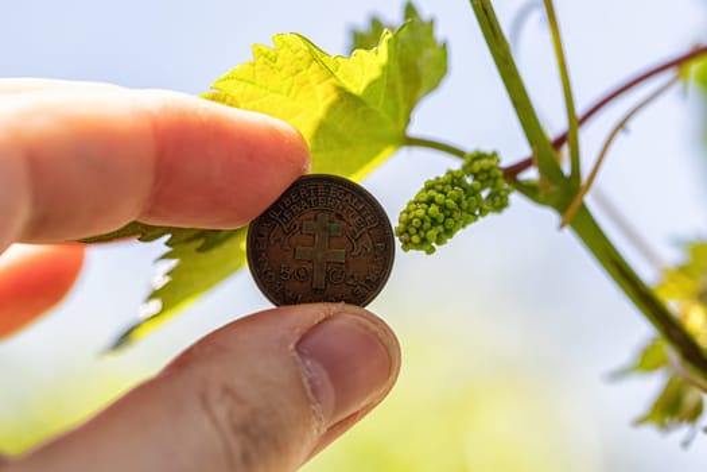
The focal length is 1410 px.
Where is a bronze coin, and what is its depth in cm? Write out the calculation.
Position in the image: (322, 244)
Edges: (248, 255), (392, 232)
Apparent size = √((392 - 248)² + (255 - 232)²) = 146 px
True size ≈ 2.0 cm
Distance from the camera = focal length · true size / apparent size = 1410 · 2.0 / 146 = 19.3 cm
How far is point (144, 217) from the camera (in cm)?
20.1
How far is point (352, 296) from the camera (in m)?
0.196
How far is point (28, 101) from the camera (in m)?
0.178
